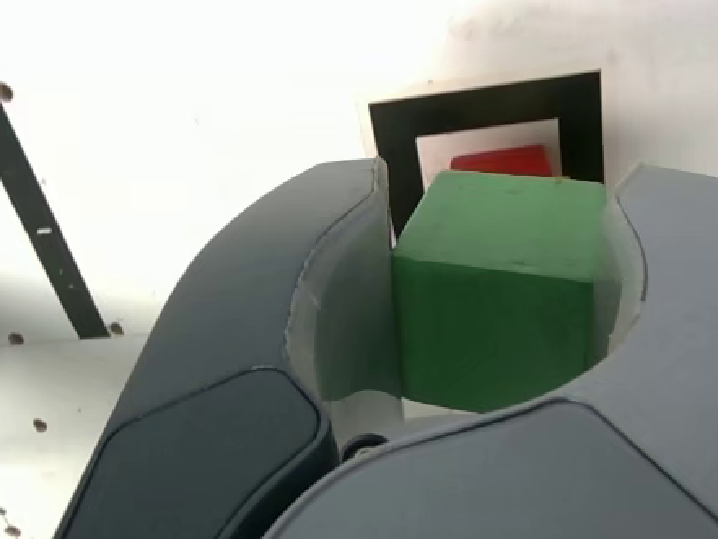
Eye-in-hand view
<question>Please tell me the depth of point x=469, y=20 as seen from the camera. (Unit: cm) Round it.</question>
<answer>25 cm</answer>
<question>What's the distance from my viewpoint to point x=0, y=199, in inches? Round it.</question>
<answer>13 in</answer>
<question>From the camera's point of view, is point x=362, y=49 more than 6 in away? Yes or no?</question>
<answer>Yes</answer>
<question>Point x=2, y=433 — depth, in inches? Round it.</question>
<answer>17 in</answer>
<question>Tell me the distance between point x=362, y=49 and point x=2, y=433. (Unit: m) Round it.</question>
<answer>0.34 m</answer>
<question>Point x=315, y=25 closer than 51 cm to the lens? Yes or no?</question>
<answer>Yes</answer>
